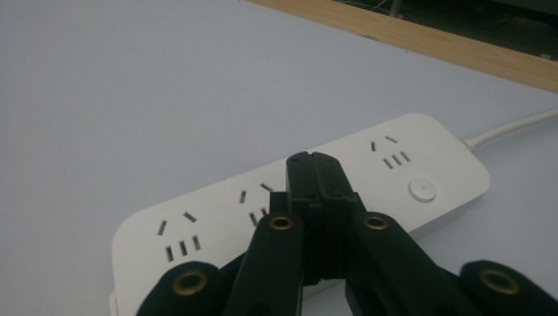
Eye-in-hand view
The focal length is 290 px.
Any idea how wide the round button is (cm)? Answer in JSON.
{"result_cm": 1.4}
